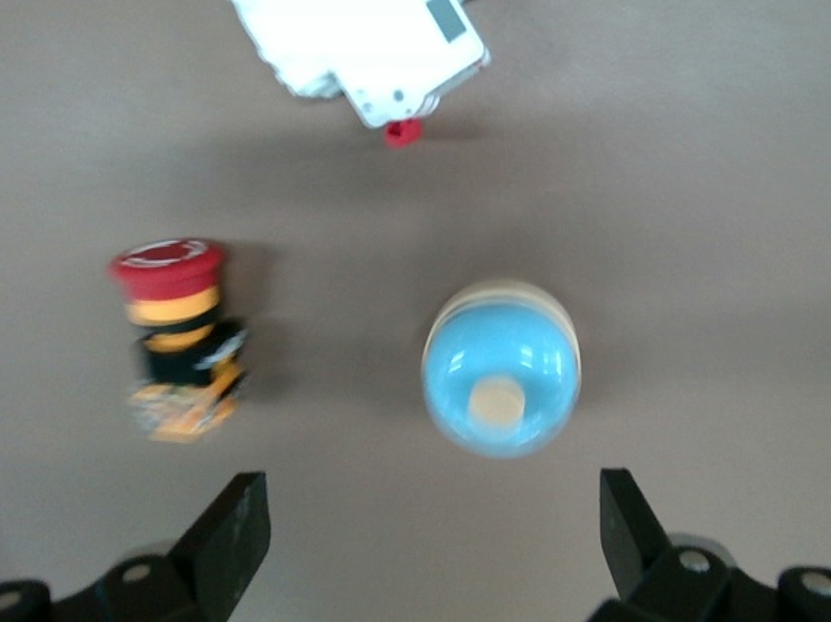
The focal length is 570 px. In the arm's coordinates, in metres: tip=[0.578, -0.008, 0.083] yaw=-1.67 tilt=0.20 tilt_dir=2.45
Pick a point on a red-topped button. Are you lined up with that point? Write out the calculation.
Red-topped button: pixel (164, 270)
Spot straight below the gripper: (454, 401)
Gap right in the picture: about -0.109 m
Gap up in the picture: about 0.047 m
Picture right, in the arm's axes = (cos(yaw), sin(yaw)) = (cos(-1.67), sin(-1.67)) = (-0.099, -0.995)
Picture up, in the arm's axes = (-sin(yaw), cos(yaw)) = (0.995, -0.099)
Move = gap right * picture right + gap up * picture up = -0.109 * (-0.099, -0.995) + 0.047 * (0.995, -0.099) = (0.058, 0.104) m
Target = tip + move = (0.578, -0.008) + (0.058, 0.104) = (0.636, 0.096) m
Distance to move = sqrt(0.058^2 + 0.104^2) = 0.119 m
Lined up (within 0.02 m)? 0.119 >= 0.02, so no
